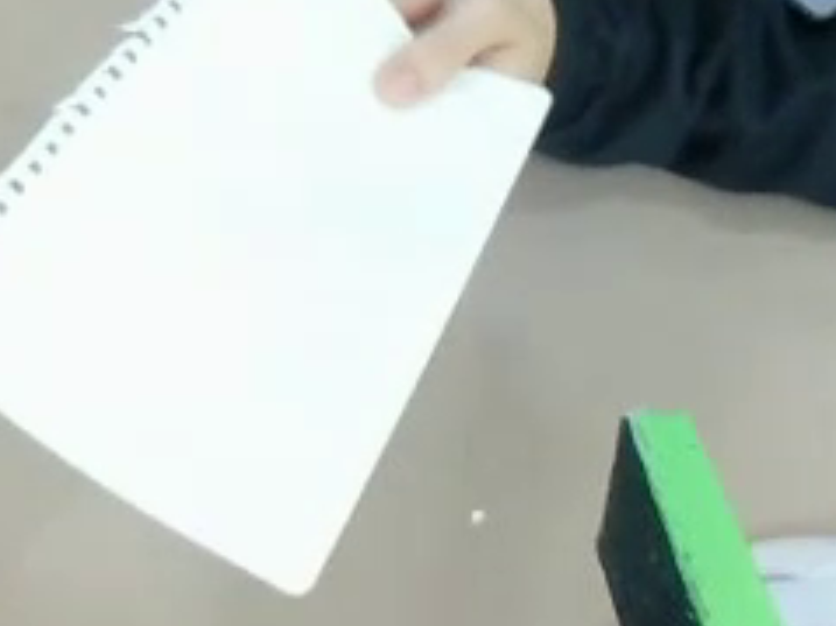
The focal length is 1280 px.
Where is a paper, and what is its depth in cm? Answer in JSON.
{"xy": [201, 295], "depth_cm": 37.0}
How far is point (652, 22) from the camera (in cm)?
51.5
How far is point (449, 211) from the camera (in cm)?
42.7
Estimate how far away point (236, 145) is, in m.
0.40
